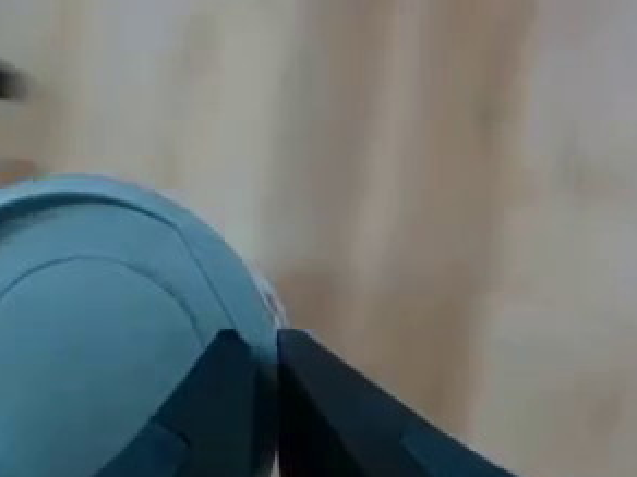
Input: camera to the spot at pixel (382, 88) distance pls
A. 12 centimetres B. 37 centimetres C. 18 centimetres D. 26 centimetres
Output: D. 26 centimetres
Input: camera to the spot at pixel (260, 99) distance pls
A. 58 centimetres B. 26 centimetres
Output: B. 26 centimetres
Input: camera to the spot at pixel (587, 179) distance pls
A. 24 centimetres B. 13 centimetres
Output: A. 24 centimetres
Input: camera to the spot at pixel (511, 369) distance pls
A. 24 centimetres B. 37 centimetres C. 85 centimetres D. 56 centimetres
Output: A. 24 centimetres
